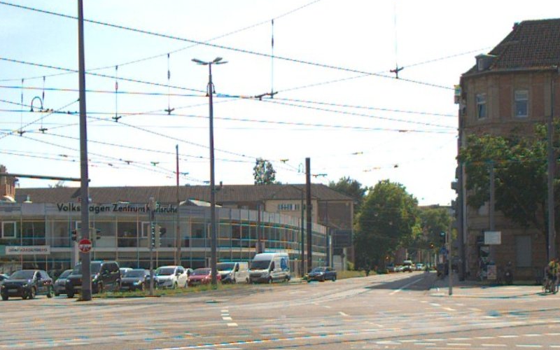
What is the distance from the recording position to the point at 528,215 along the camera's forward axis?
266 feet

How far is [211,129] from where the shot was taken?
74.0 meters

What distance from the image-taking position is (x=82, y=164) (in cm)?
5181

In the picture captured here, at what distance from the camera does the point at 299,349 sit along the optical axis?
804 inches

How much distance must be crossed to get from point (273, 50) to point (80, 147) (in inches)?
978

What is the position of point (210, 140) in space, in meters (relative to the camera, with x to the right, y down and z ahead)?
(-4.58, -2.14, 73.98)

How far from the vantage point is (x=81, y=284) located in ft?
191

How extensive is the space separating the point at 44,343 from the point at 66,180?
98.6ft

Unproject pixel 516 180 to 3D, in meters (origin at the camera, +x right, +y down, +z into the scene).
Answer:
(15.95, 0.42, 77.94)

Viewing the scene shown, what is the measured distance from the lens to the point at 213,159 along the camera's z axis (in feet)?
243

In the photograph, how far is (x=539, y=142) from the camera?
76.3 meters

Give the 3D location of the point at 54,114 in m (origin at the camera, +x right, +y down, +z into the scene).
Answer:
(-5.81, -1.50, 29.04)

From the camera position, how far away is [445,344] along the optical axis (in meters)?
21.8

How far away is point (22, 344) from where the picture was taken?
2256cm
